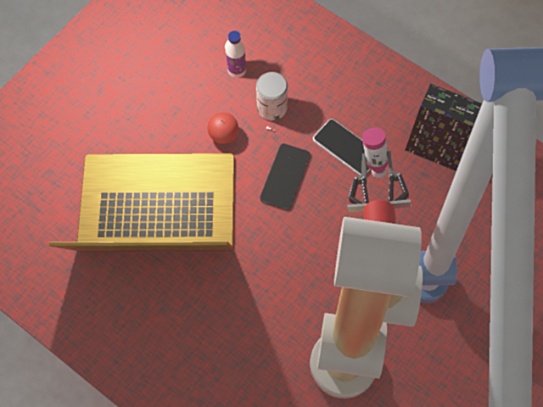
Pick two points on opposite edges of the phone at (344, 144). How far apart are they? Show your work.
Actual span ≈ 7.1 cm
Endpoints: (336, 157), (352, 134)
Span in the image = sqrt((352 - 336)^2 + (157 - 134)^2) = 28 px
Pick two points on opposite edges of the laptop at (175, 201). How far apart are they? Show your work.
Actual span ≈ 35.6 cm
Endpoints: (80, 203), (233, 201)
Span in the image = sqrt((233 - 80)^2 + (203 - 201)^2) = 153 px
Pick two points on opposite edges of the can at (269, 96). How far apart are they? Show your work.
Actual span ≈ 6.9 cm
Endpoints: (257, 96), (287, 96)
Span in the image = 287 - 257 = 30 px
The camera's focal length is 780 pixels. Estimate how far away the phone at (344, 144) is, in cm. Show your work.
Distance = focal length * actual span / span in the image = 780 * 7.1 / 28 = 197.8 cm
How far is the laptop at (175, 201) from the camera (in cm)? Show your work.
Distance = focal length * actual span / span in the image = 780 * 35.6 / 153 = 181.5 cm
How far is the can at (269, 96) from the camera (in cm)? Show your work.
Distance = focal length * actual span / span in the image = 780 * 6.9 / 30 = 179.4 cm
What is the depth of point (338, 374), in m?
1.589
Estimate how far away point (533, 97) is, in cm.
107.3
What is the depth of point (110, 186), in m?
1.841
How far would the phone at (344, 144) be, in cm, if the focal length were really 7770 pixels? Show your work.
Distance = focal length * actual span / span in the image = 7770 * 7.1 / 28 = 1970.2 cm
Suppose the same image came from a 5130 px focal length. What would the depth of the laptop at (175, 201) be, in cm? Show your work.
Distance = focal length * actual span / span in the image = 5130 * 35.6 / 153 = 1193.6 cm
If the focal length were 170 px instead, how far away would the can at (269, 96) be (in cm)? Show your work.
Distance = focal length * actual span / span in the image = 170 * 6.9 / 30 = 39.1 cm
